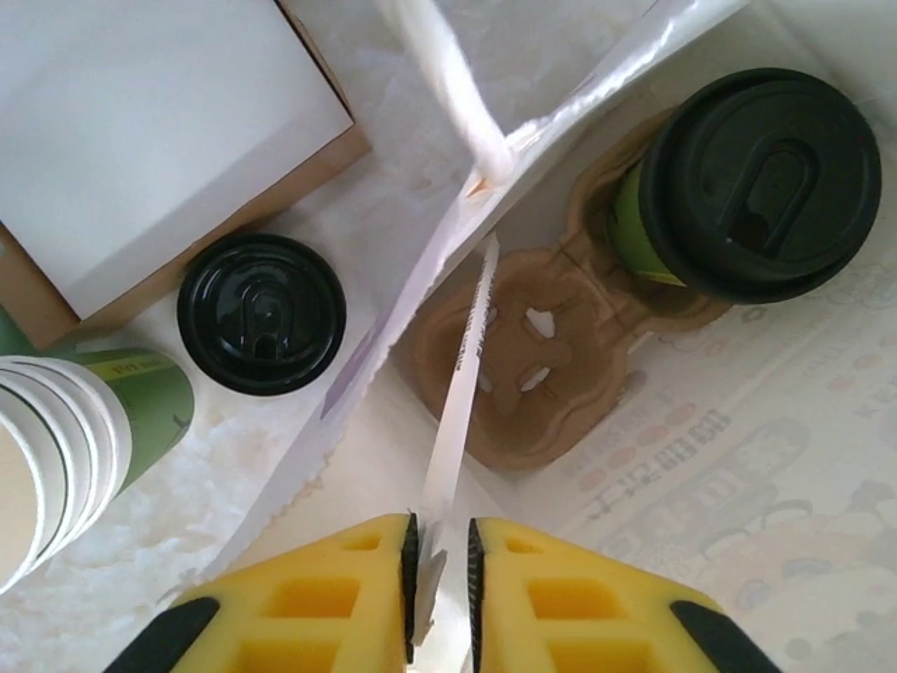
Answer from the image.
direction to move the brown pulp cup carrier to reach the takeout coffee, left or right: right
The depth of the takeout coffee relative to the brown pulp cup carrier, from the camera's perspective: closer.
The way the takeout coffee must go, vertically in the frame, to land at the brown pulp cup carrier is down.
